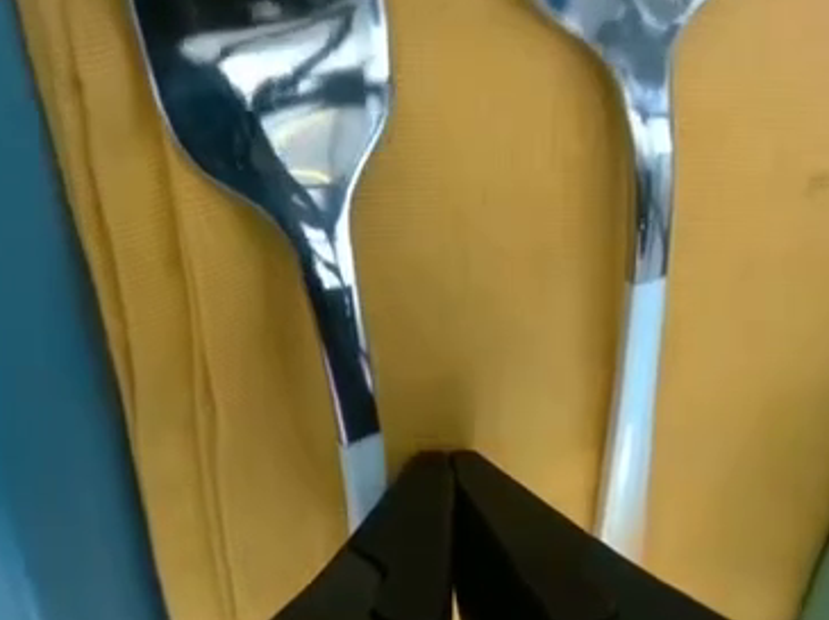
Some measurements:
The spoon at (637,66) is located 6 cm from the end effector's fingertips.
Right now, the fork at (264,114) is 6 cm from the gripper tips.
